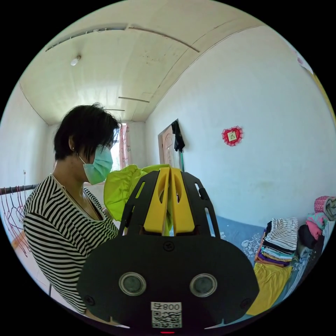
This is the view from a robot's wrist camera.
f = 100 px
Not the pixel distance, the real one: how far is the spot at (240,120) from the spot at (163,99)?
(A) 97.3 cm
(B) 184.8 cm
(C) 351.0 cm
C
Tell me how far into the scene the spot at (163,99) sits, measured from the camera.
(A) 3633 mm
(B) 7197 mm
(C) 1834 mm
A
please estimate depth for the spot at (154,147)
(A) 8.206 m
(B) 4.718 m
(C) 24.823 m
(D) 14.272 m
B
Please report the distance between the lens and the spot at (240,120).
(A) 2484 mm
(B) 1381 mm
B
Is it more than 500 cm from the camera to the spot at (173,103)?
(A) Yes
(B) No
B
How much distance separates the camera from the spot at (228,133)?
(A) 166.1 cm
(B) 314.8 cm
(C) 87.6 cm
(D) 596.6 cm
A
